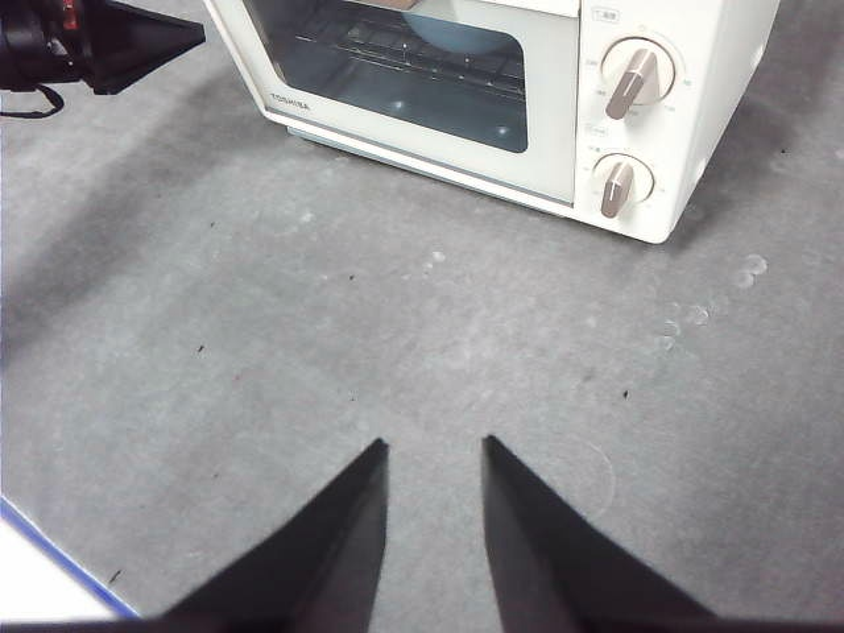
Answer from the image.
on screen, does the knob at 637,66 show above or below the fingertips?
above
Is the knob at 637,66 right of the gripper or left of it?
right
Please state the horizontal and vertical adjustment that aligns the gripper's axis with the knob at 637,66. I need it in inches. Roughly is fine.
right: 4; up: 3
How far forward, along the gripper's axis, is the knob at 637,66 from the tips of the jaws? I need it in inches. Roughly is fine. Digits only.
8
